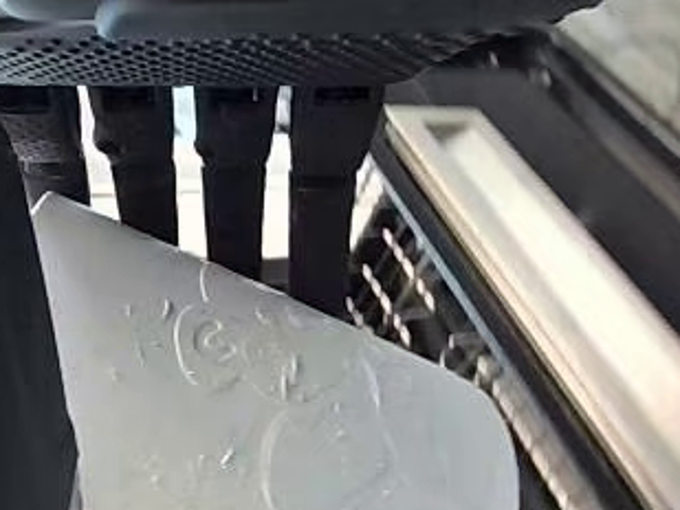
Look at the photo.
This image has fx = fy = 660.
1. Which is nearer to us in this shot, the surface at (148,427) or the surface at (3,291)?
the surface at (3,291)
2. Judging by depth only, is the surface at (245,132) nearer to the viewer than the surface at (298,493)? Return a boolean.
false
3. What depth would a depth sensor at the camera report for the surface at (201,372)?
around 0.114 m
